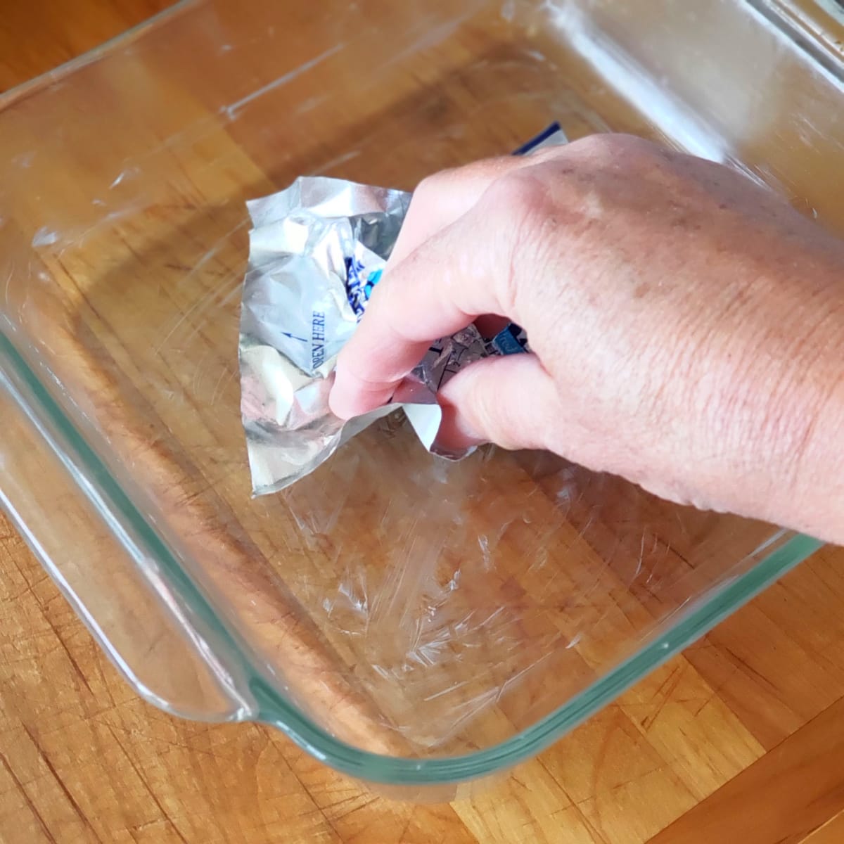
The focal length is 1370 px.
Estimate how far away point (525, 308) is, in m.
0.310
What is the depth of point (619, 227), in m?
0.302
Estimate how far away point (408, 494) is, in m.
0.417
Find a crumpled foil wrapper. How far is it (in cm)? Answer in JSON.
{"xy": [320, 319], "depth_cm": 41.5}
